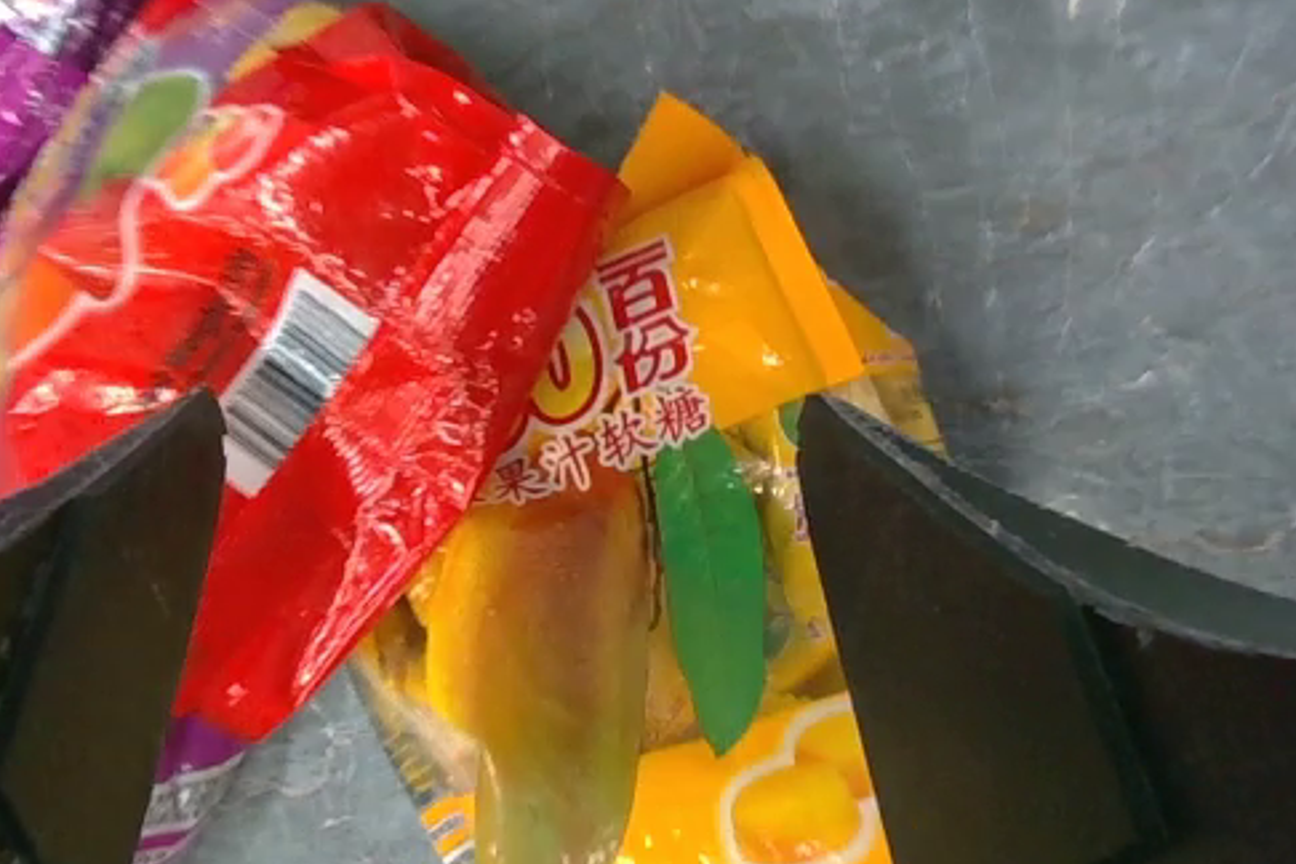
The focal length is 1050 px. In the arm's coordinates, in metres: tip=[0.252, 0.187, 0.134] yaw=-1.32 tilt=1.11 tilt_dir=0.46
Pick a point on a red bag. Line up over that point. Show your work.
Red bag: at (348, 246)
Where the gripper would land: (624, 439)
Gap right in the image ≈ -0.040 m
Gap up in the image ≈ 0.033 m
Image right, in the arm's axes = (cos(yaw), sin(yaw)) = (cos(-1.32), sin(-1.32)) = (0.248, -0.969)
Image up, in the arm's axes = (-sin(yaw), cos(yaw)) = (0.969, 0.248)
Move = gap right × image right + gap up × image up = -0.040 × (0.248, -0.969) + 0.033 × (0.969, 0.248) = (0.022, 0.047) m
Goal = tip + move = (0.252, 0.187) + (0.022, 0.047) = (0.274, 0.234) m
Length of the move = √(0.022² + 0.047²) = 0.052 m
Lined up before the move (within 0.02 m)? 0.052 ≥ 0.02, so no
